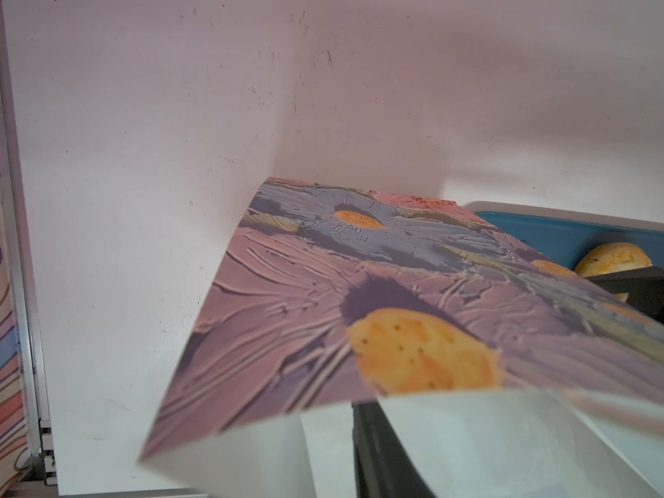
Operator: Find the depth of the spot at pixel (30, 103).
Robot: 10.1 inches
Operator: Camera distance of the spot at pixel (533, 97)?
Robot: 13.0 inches
Operator: Answer this for the image: the spot at pixel (241, 242) closer to the camera than the spot at pixel (399, 60)? True or false?
Robot: true
